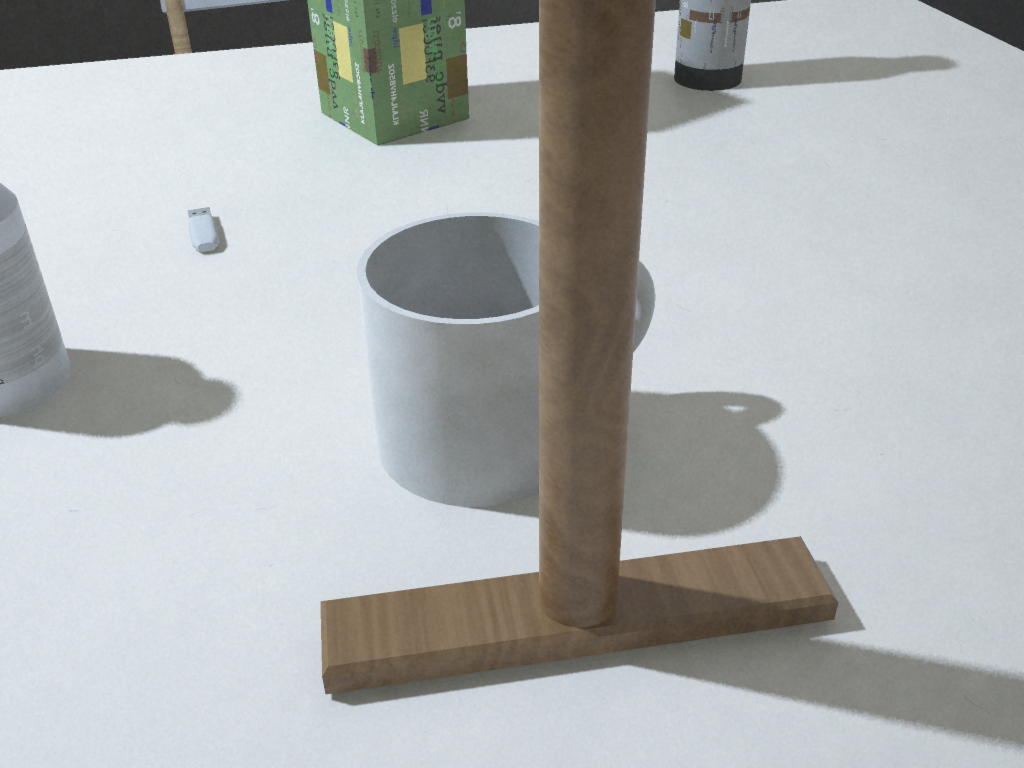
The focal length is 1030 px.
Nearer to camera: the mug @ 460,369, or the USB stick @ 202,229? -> mug
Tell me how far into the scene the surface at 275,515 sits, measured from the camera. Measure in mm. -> 372
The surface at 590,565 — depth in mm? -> 297
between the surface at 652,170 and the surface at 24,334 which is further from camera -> surface at 652,170
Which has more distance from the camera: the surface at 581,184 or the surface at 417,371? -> surface at 417,371
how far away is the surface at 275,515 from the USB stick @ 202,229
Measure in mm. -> 227
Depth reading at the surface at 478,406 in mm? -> 348
